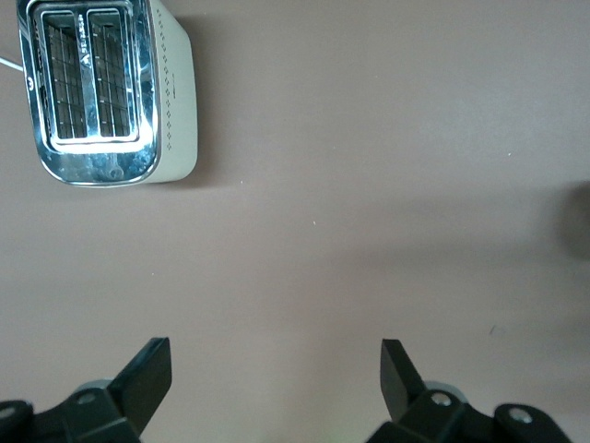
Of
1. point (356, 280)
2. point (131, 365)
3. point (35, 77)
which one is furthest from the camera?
point (356, 280)

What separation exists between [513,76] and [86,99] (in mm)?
620

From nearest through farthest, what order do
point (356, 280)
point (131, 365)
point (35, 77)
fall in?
point (131, 365), point (35, 77), point (356, 280)

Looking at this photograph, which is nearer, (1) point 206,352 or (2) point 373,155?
(2) point 373,155

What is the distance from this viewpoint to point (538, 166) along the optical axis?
23.16 inches

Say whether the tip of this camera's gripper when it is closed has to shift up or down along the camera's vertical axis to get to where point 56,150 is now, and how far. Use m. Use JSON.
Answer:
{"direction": "up", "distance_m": 0.152}

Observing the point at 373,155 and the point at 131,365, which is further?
the point at 373,155

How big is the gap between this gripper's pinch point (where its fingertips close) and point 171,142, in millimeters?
373

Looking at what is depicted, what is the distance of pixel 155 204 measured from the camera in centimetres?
60.9

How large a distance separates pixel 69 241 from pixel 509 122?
0.77 metres

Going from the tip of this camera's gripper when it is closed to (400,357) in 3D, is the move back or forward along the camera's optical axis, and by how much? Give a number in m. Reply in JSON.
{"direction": "back", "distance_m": 0.034}

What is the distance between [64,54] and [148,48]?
120mm

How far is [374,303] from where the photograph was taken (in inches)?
24.77

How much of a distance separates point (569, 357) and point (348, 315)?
40.9 centimetres

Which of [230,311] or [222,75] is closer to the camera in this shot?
[222,75]

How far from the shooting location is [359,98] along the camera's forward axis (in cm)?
57.6

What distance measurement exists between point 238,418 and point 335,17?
720mm

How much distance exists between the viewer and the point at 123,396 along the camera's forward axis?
0.375 ft

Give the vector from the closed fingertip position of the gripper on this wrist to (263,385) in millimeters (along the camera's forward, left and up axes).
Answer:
(493, 54, -233)

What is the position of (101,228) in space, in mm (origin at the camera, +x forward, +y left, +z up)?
(617, 340, -5)

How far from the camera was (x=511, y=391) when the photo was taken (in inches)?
25.66

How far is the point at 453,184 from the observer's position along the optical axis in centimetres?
59.5

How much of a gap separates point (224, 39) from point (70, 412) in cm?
58.4

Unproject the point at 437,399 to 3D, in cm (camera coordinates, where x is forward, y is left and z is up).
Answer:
(10.4, -4.1, -5.1)

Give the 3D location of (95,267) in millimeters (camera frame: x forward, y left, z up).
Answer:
(628, 358, -74)

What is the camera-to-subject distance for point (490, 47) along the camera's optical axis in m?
0.56

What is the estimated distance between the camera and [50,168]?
0.43 m
